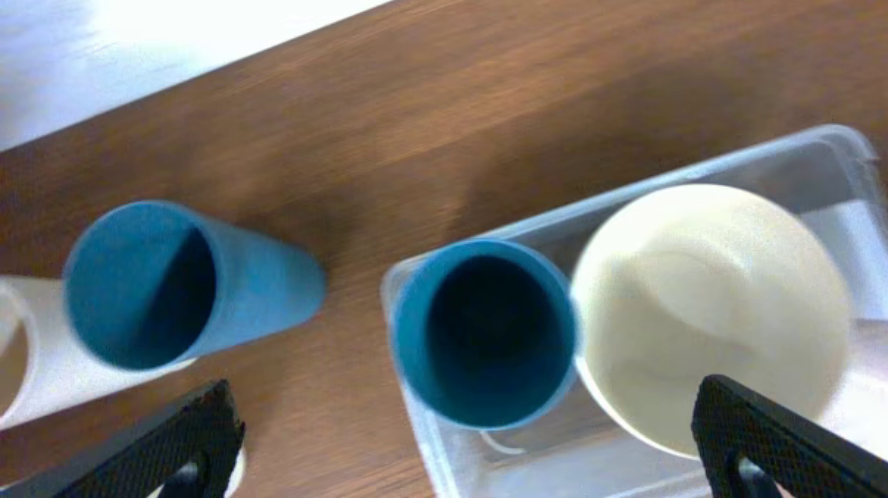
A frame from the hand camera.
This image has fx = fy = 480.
gripper advance to level with the container at (569, 454)	192 mm.
the container at (569, 454) vertical alignment error from the gripper's centerline, hand camera	Down by 252 mm.
estimated depth of the blue cup at (184, 285)	332 mm.
end effector lateral offset to the blue cup at (184, 285)	Left by 201 mm.
